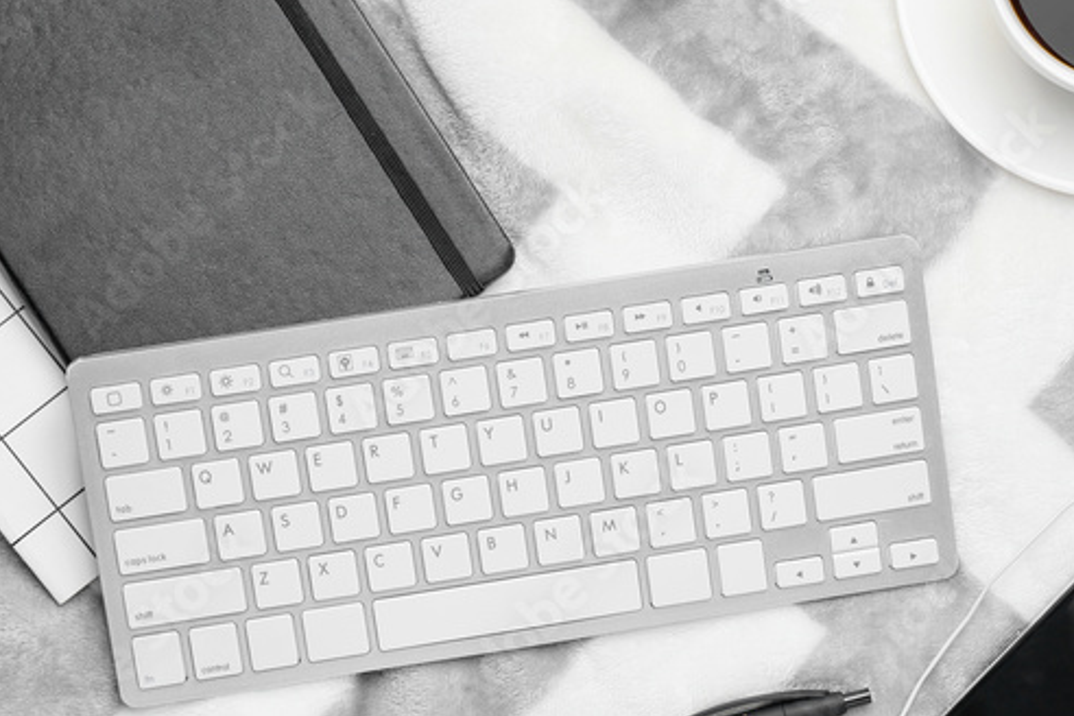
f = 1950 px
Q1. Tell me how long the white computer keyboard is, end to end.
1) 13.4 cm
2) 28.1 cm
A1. 2) 28.1 cm

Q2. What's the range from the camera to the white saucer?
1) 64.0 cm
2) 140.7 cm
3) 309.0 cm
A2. 1) 64.0 cm

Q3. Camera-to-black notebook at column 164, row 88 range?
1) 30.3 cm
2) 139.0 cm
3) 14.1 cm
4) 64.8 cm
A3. 4) 64.8 cm

